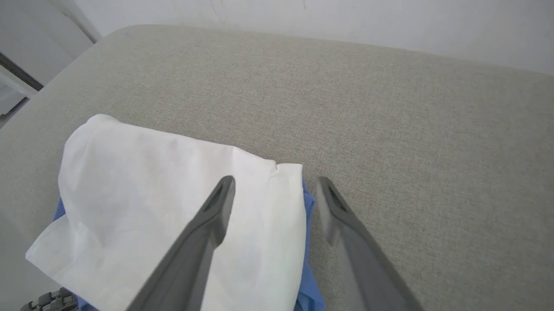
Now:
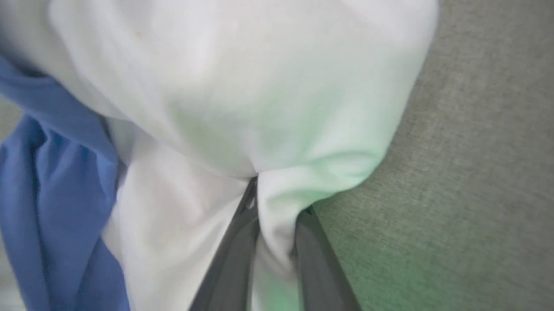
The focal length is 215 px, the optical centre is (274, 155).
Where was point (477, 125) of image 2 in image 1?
[337, 167]
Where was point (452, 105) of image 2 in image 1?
[328, 159]
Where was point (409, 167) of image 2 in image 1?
[311, 182]
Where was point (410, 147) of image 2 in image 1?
[312, 174]
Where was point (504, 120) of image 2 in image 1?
[347, 165]
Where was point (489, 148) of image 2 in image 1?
[341, 175]
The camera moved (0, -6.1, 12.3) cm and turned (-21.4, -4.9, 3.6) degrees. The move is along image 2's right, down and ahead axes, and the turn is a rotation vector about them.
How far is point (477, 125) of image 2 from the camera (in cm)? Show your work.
Match in image 1: (337, 167)
Lens distortion: too large to triangulate
Depth by eye ≈ 8.3 cm
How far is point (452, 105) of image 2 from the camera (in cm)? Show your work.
Match in image 1: (328, 159)
Lens distortion: too large to triangulate
Depth by eye ≈ 8.7 cm
